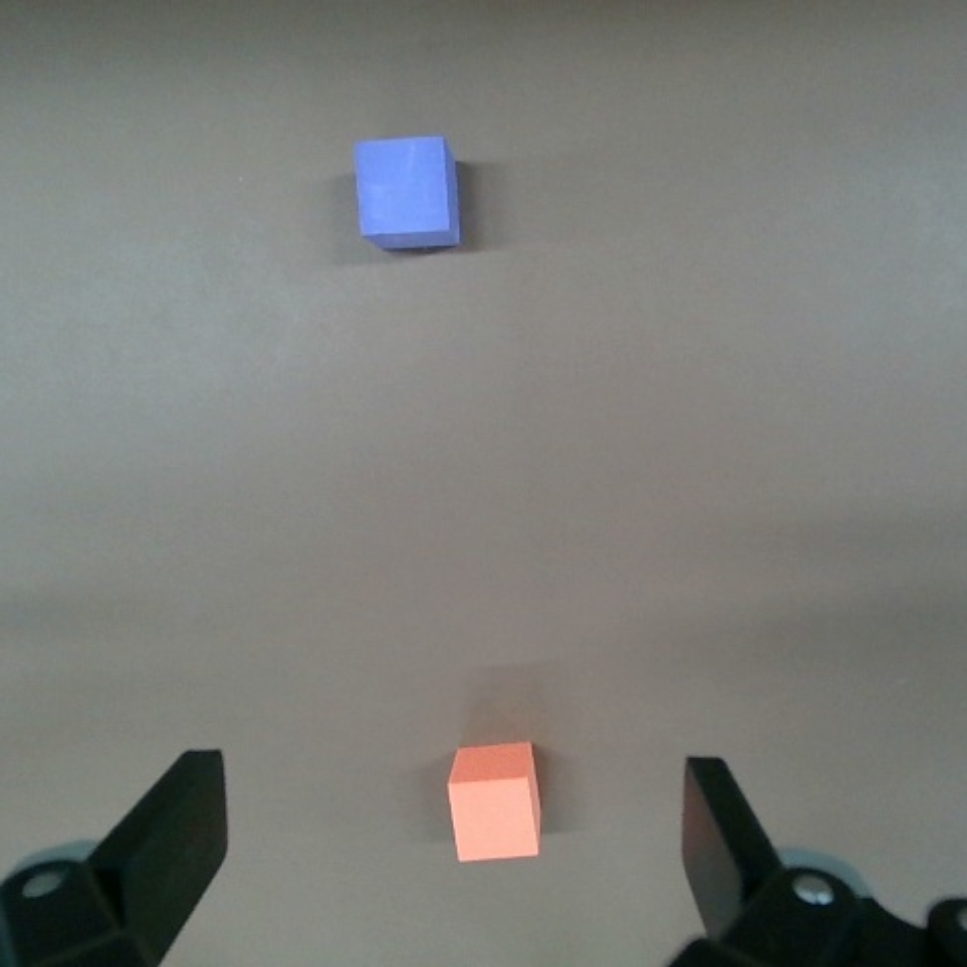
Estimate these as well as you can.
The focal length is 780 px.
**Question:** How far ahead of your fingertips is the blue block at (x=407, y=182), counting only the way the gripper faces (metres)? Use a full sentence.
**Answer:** Along the tool axis, the blue block at (x=407, y=182) sits beyond the tool tip by 0.37 m.

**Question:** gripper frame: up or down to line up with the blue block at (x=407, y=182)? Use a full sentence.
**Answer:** In the gripper's frame, pointing straight at the blue block at (x=407, y=182) requires the gripper to move up.

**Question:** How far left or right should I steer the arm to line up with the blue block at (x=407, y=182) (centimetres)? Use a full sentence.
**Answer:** The left/right displacement of the blue block at (x=407, y=182) relative to the tool tip is 5 cm left.

